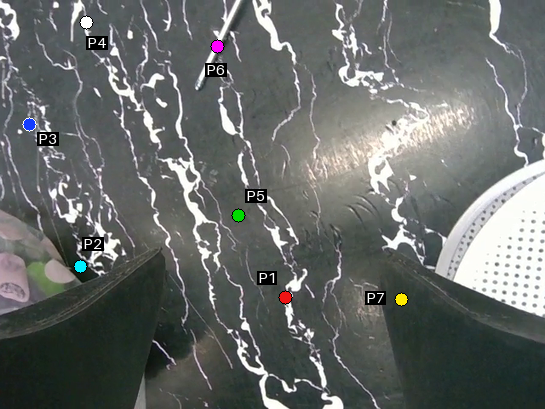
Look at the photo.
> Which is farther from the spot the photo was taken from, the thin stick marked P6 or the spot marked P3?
the spot marked P3
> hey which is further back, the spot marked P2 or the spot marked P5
the spot marked P2
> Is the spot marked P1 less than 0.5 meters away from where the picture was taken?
yes
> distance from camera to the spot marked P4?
0.336 meters
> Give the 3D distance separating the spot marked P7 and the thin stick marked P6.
0.250 meters
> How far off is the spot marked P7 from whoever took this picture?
0.120 meters
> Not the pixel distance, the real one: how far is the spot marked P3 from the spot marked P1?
0.302 meters
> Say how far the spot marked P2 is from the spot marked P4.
0.226 meters
